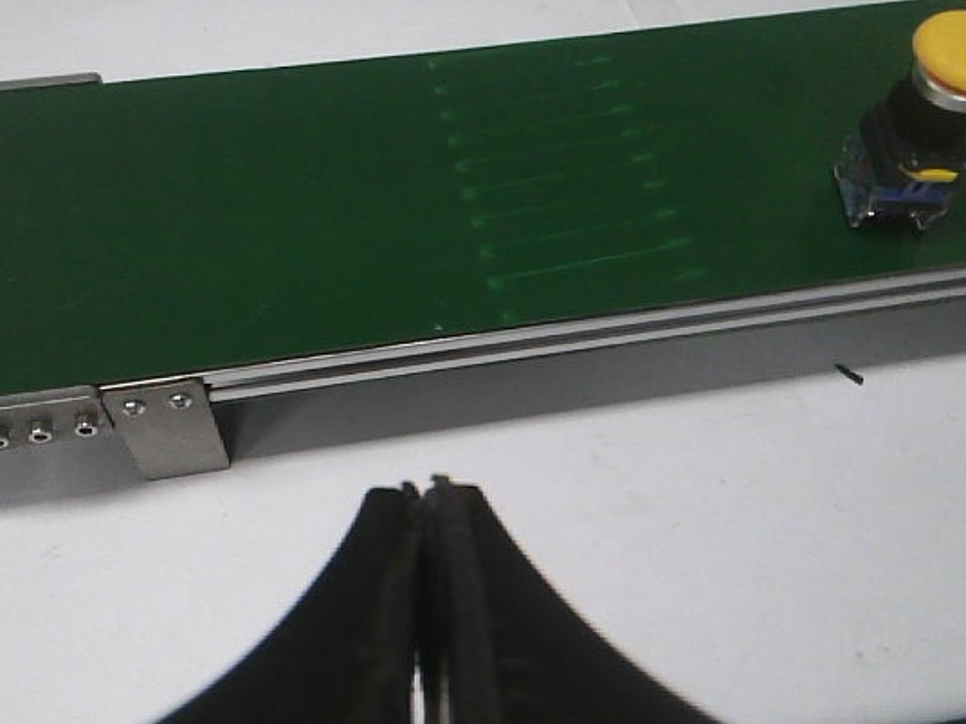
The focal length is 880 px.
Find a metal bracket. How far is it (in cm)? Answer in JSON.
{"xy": [164, 422], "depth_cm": 31.8}
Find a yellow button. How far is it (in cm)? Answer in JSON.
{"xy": [954, 44], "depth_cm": 29.4}
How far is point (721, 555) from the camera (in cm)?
34.6
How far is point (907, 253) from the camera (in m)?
0.337
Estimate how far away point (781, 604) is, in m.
0.336
